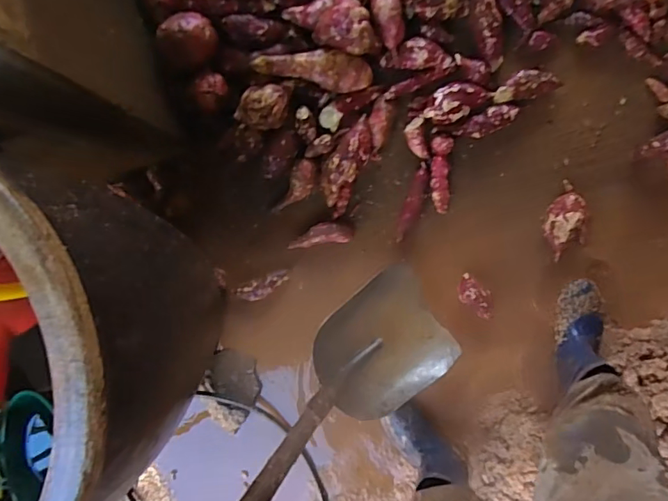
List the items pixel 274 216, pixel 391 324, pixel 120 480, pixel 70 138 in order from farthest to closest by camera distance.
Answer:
pixel 274 216
pixel 391 324
pixel 70 138
pixel 120 480

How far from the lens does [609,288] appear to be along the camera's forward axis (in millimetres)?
1125

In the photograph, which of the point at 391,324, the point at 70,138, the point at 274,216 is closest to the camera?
the point at 70,138

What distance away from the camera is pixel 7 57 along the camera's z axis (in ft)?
2.12

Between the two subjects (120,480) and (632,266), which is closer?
(120,480)

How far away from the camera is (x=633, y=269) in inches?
43.86

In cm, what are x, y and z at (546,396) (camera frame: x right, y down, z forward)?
(48.9, 33.7, 113.1)

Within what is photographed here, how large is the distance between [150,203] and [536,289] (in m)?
0.99

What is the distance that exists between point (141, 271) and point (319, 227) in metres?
0.54

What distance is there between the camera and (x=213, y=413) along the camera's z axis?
125.9cm

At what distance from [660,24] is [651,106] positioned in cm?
17.2

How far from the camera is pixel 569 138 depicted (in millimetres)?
1116

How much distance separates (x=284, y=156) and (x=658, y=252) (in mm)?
874

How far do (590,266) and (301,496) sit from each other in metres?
0.89

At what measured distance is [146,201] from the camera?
4.214ft

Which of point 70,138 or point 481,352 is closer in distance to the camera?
point 70,138

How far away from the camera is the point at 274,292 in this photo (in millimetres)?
1258

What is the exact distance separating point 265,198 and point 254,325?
12.92 inches

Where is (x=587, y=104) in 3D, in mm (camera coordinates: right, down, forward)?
(590, -341, 1144)

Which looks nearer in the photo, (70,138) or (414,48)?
(70,138)

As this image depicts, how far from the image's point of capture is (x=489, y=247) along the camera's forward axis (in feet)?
3.86

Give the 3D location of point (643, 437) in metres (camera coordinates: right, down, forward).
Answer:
(0.432, 0.261, 0.686)

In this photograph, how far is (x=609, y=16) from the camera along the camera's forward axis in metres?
1.08
